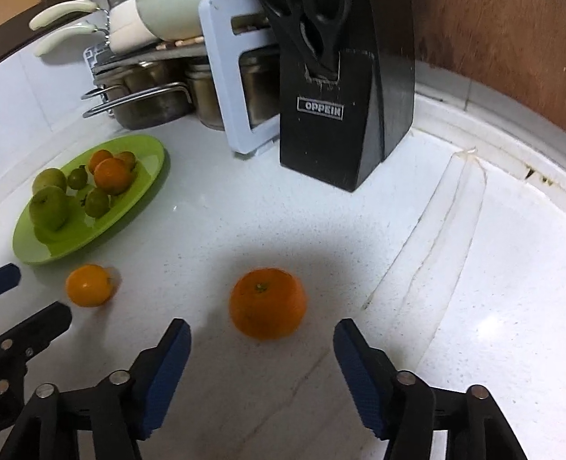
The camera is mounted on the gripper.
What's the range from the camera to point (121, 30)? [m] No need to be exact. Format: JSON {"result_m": 0.27}
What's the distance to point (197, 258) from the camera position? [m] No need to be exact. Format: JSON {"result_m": 0.20}
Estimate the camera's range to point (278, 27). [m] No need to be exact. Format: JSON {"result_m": 0.17}
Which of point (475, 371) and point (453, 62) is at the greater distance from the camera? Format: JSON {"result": "point (453, 62)"}
